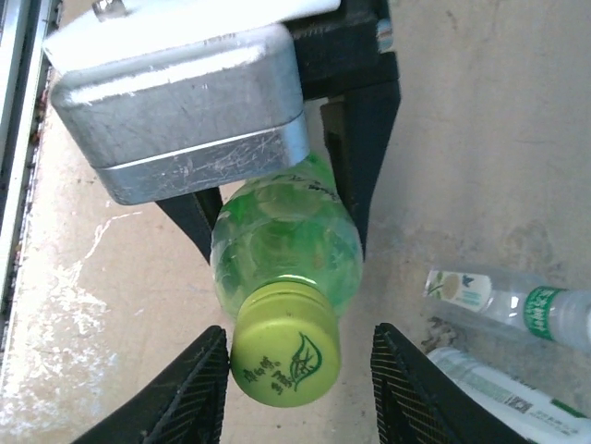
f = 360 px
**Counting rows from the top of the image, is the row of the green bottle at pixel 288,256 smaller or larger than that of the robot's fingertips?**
smaller

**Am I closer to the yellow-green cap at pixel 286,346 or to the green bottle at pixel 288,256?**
yellow-green cap

